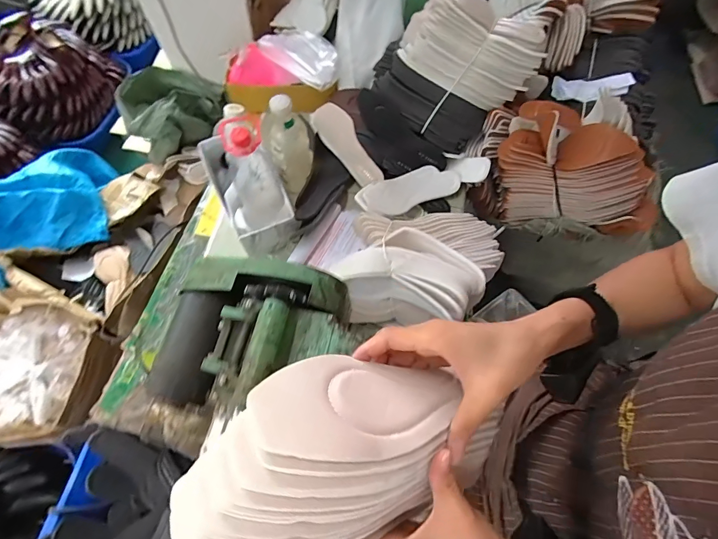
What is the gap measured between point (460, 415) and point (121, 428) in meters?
0.66

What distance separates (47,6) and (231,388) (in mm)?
2255

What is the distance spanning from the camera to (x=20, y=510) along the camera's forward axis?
985 mm

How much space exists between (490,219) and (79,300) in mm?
1138

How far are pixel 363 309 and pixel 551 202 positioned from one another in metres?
0.46

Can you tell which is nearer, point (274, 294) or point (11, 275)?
point (274, 294)

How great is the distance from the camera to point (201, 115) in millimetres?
1248

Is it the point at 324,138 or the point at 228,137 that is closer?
the point at 228,137

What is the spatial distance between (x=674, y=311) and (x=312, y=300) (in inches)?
15.84

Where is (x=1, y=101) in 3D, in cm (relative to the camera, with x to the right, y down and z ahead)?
(-133.3, -62.6, 144.7)

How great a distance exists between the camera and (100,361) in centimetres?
100.2

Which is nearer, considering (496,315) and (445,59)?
(445,59)

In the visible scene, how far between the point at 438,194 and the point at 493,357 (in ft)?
2.08

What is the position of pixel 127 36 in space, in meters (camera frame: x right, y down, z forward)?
(-1.107, -1.112, 1.858)

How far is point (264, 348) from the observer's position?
0.47 meters

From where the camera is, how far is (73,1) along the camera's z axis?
170.6cm

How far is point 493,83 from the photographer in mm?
772

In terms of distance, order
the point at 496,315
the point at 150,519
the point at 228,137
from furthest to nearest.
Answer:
the point at 496,315, the point at 150,519, the point at 228,137

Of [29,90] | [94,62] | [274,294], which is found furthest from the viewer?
[94,62]

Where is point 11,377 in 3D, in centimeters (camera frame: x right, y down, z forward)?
(-90.5, 28.1, 101.0)

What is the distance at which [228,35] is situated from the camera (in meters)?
1.03

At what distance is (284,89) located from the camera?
0.94m

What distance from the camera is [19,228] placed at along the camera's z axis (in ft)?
3.86
